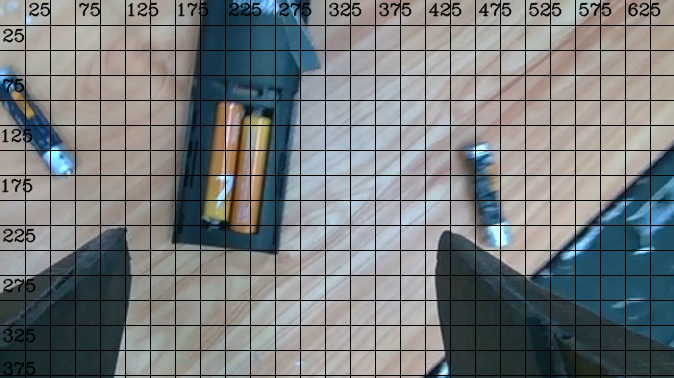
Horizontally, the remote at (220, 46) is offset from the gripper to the left.
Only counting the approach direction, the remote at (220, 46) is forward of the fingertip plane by 9.7 cm.
